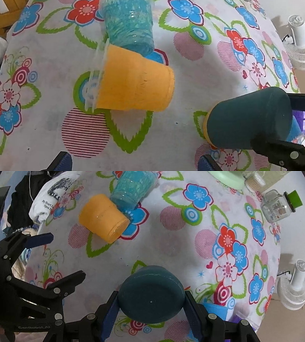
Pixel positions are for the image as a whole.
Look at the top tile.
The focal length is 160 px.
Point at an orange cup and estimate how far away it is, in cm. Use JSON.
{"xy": [134, 86], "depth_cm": 14.0}
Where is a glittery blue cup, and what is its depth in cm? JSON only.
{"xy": [128, 20], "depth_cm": 16.1}
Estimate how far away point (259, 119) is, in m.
0.105
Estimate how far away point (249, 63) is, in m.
0.249
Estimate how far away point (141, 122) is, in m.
0.191
